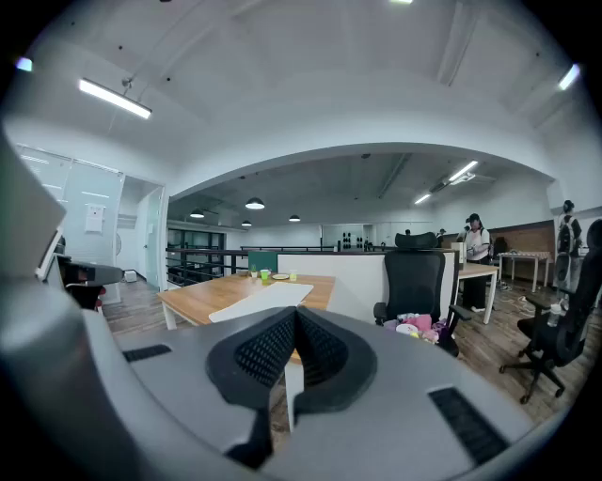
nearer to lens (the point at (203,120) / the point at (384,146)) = the point at (384,146)
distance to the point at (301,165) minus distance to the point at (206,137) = 144 centimetres
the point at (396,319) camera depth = 92 centimetres
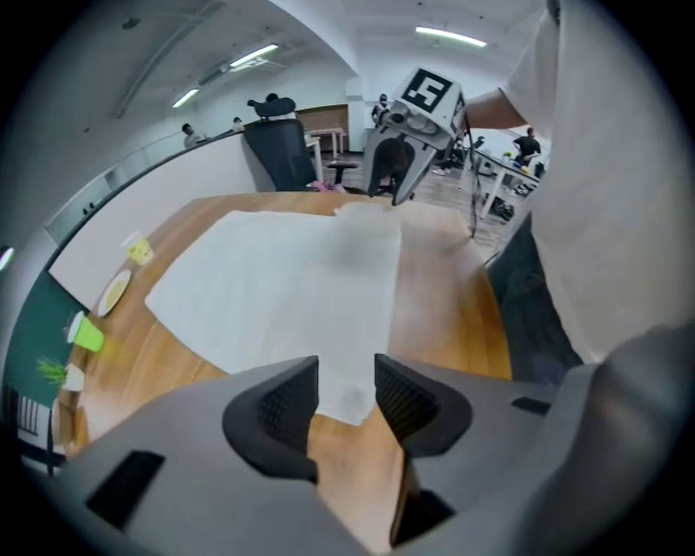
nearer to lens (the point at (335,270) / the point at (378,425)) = the point at (378,425)
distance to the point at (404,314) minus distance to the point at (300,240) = -9 centimetres
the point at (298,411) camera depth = 7 centimetres
